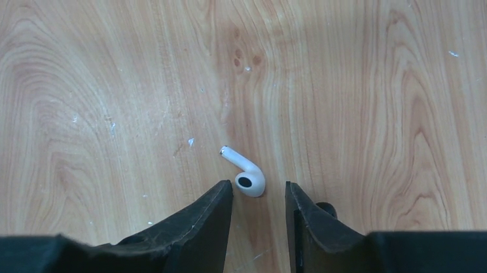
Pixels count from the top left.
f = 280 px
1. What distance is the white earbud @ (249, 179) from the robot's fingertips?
0.3 inches
